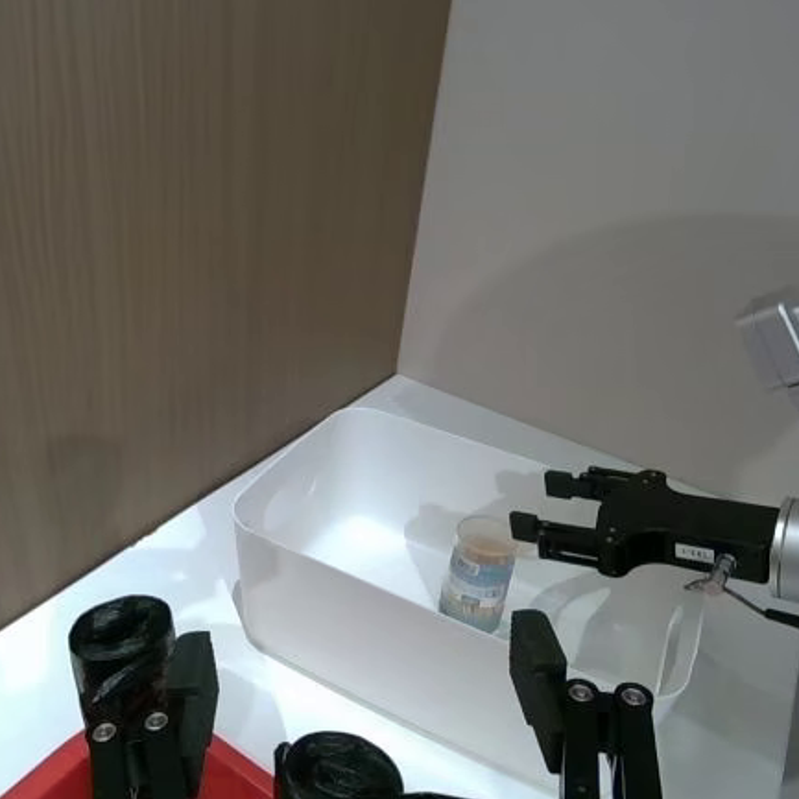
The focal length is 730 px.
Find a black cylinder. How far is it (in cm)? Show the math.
Position in the image: (323, 766)
Edges: (275, 774), (390, 759)
Size in the image = √((390 - 275)² + (774 - 759)²) = 116 px
Real size ≈ 4.6 cm
Depth = focal length · real size / size in the image = 730 · 4.6 / 116 = 28.9 cm
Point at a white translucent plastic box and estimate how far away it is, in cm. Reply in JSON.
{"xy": [344, 526], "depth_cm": 65.2}
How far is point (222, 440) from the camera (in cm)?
68.4
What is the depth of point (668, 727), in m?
0.515
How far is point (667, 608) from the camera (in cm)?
53.5
